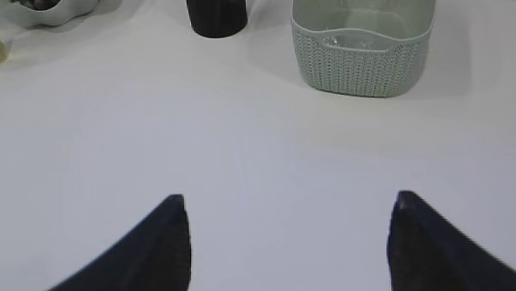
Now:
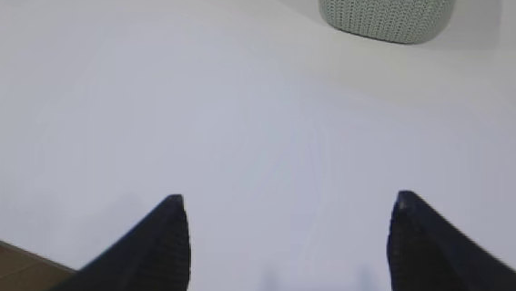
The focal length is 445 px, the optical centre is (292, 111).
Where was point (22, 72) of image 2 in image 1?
[21, 164]
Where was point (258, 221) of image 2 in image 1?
[258, 288]
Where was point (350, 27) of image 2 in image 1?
[331, 87]
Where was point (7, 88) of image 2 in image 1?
[7, 182]
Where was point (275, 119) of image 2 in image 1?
[267, 184]
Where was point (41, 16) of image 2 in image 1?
[37, 108]
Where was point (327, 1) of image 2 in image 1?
[305, 66]
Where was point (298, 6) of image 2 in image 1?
[280, 72]
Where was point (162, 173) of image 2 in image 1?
hidden
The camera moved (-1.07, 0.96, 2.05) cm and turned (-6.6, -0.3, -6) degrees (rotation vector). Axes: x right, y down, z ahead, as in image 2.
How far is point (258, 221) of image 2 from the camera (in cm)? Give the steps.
Match in image 1: (258, 288)
Lens distortion: small
Without the rotation = (258, 288) rotated by (6.6, 0.3, 6) degrees = (247, 227)
Shift in x = 247 − 258 = -11 px
Pixels from centre = 247 − 292 = -45 px
Depth = (focal length × move right − pixels from centre × move ahead) / shift = (445 × (-1.07) − (-45) × 2.05) / (-11) = (-476.15 − (-92.25)) / (-11) = -383.9 / (-11) = 34.9 cm
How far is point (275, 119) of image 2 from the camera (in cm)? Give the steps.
Match in image 1: (267, 184)
Lens distortion: small
Without the rotation = (267, 184) rotated by (6.6, 0.3, 6) degrees = (265, 129)
Shift in x = 265 − 275 = -10 px
Pixels from centre = 265 − 292 = -27 px
Depth = (focal length × move right − pixels from centre × move ahead) / shift = (445 × (-1.07) − (-27) × 2.05) / (-10) = (-476.15 − (-55.35)) / (-10) = -420.8 / (-10) = 42.1 cm
